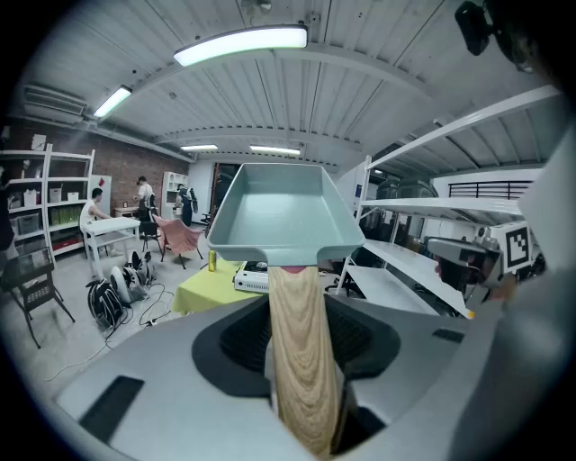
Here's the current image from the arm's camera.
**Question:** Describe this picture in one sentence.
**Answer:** A wide, fisheye view of a workshop-like room shows a pale green dustpan-like scoop with a wood-patterned handle held up in front of the camera, with shelves, tables and people in the background.

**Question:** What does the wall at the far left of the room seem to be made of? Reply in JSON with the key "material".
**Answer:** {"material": "brick"}

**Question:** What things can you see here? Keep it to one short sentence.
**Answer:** I can see a pale green scoop with a wood-look handle, white shelves, tables, chairs, cables, ceiling lights and a couple of people.

**Question:** Find how much deeper the spot at pixel (347, 163) is than the spot at pixel (237, 117) in this image. Roughly is fine.
**Answer:** 1.5 m behind.

**Question:** What depth would a depth sensor at the camera report for the spot at (254, 276)? Roughly is fine.
**Answer:** The depth is 0.7 m.

**Question:** Quick one: the spot at pixel (235, 109) or the spot at pixel (344, 107), which is farther out from the camera?
**Answer:** I'd go with the spot at pixel (235, 109).

